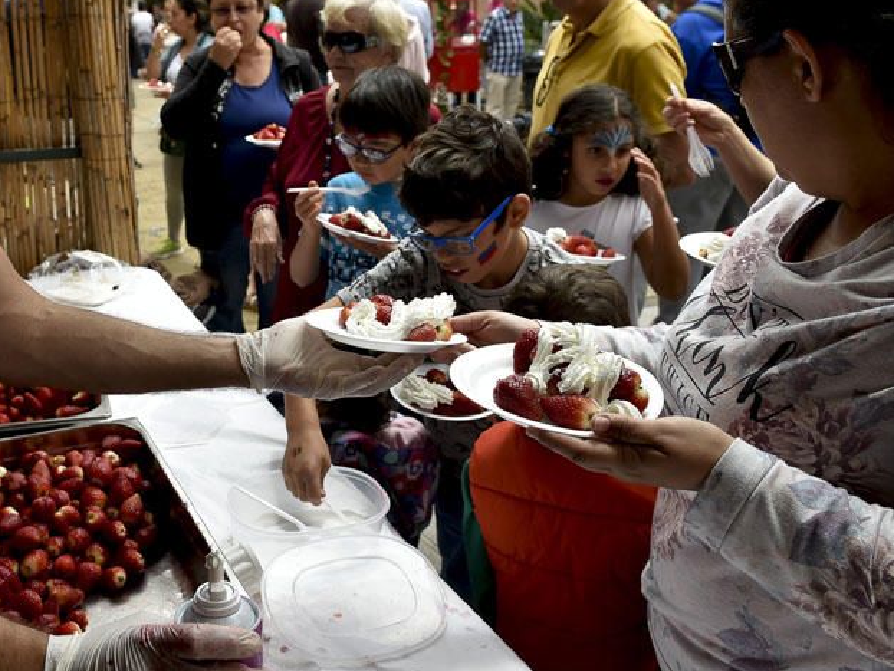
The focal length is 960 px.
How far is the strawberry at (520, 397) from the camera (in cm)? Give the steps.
Opposite edges: (493, 394), (541, 394)
True size ≈ 8.1 cm
Apparent size = 541 - 493 = 48 px
Distance from the camera = focal length × true size / apparent size = 960 × 8.1 / 48 = 162.0 cm
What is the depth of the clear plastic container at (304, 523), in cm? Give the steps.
Opposite edges: (231, 529), (387, 500)
True size ≈ 33.0 cm
Apparent size = √((387 - 231)² + (529 - 500)²) = 159 px
Distance from the camera = focal length × true size / apparent size = 960 × 33.0 / 159 = 199.2 cm
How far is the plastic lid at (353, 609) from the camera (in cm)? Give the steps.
Opposite edges: (262, 600), (444, 600)
True size ≈ 31.5 cm
Apparent size = 444 - 262 = 182 px
Distance from the camera = focal length × true size / apparent size = 960 × 31.5 / 182 = 166.2 cm
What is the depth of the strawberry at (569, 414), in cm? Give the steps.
Opposite edges: (539, 402), (598, 411)
True size ≈ 9.4 cm
Apparent size = √((598 - 539)² + (411 - 402)²) = 60 px
Distance from the camera = focal length × true size / apparent size = 960 × 9.4 / 60 = 150.4 cm
